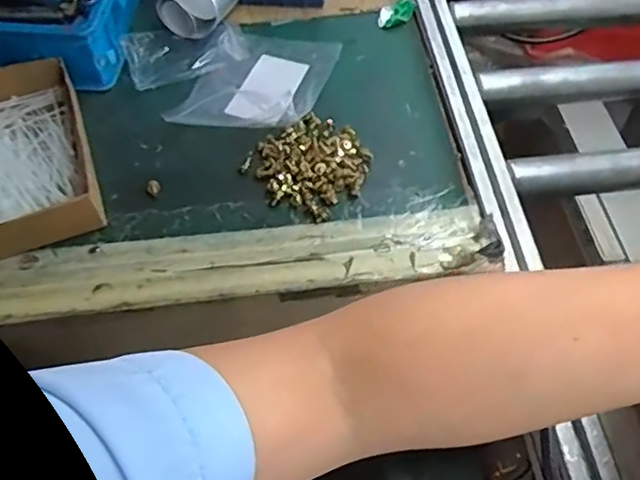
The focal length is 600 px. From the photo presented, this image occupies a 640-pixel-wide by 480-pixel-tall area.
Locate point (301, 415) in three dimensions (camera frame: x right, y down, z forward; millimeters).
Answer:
(-8, 78, 266)

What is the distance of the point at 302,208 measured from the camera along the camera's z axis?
0.592 meters

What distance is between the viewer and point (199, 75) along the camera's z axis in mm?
702

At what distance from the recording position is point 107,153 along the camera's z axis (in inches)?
25.96

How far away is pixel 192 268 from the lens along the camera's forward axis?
1.832ft

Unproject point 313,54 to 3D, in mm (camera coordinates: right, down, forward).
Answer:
(-7, -225, 724)

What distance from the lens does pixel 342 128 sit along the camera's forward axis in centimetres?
64.5

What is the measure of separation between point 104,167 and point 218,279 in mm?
201

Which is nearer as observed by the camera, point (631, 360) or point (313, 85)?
point (631, 360)

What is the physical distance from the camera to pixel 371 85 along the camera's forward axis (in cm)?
69.0

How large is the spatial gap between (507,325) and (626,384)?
5.8 cm

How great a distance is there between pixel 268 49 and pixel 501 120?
73.2 cm

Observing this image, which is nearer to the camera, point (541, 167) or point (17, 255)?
point (17, 255)

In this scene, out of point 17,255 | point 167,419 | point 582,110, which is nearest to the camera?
point 167,419

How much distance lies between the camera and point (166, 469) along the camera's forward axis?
23.6 cm

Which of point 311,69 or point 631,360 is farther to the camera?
point 311,69

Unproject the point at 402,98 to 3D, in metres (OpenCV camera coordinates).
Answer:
(0.095, -0.163, 0.680)

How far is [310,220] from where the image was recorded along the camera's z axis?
23.13 inches

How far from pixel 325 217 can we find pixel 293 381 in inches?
12.93

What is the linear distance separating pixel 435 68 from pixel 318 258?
304mm

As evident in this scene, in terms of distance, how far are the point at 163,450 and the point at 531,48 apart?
1022 mm

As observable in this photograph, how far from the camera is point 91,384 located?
247mm

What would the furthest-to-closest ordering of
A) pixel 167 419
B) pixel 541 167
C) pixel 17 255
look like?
pixel 541 167, pixel 17 255, pixel 167 419
